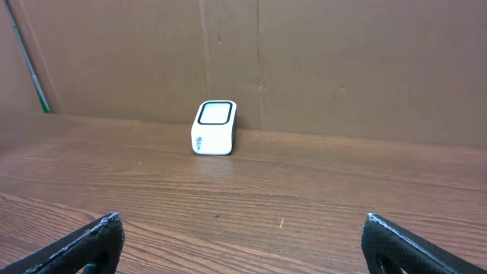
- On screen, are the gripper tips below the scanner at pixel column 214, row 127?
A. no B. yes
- B
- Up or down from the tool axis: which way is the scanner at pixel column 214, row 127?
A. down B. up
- A
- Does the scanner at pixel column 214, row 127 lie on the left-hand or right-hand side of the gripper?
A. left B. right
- A
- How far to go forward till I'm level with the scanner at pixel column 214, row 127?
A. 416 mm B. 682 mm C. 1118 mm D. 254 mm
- A
